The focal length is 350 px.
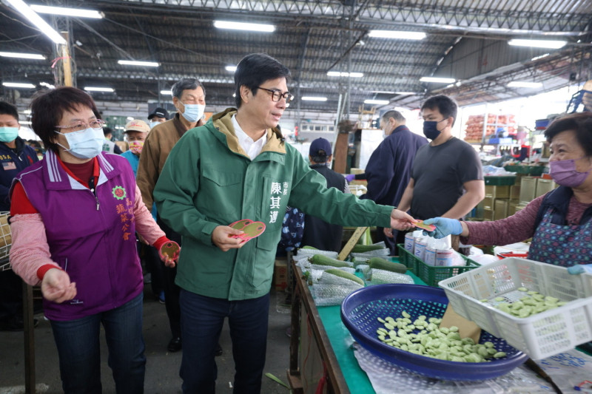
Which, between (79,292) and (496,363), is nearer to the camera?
(496,363)

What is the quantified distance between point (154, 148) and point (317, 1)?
9.03m

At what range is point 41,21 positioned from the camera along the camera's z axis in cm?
550

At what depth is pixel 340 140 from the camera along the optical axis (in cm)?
887

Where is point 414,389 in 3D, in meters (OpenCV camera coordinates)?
(0.33, 0.54, 0.97)

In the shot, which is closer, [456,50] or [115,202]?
[115,202]

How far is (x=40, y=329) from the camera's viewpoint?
3172 millimetres

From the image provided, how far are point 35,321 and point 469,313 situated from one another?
12.3 ft

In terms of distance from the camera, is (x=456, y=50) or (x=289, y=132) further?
(x=289, y=132)

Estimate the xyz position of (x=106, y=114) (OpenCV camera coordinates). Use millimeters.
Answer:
(-12022, -5270, 22141)

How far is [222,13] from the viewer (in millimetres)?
9602

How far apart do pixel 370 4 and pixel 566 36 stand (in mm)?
6561

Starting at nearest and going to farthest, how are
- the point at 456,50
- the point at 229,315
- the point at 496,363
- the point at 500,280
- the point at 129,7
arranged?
the point at 496,363 < the point at 500,280 < the point at 229,315 < the point at 129,7 < the point at 456,50

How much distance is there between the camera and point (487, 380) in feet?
3.32

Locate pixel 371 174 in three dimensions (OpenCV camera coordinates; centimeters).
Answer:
(85, -26, 389)

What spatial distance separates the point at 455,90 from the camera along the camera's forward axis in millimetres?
19094

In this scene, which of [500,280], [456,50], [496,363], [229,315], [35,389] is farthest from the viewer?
[456,50]

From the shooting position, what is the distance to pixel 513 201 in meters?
6.86

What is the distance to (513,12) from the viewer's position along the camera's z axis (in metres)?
10.6

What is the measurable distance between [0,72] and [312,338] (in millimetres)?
20523

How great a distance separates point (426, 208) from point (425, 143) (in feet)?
4.92

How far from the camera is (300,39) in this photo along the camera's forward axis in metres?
13.7

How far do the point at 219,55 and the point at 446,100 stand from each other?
13.5 meters
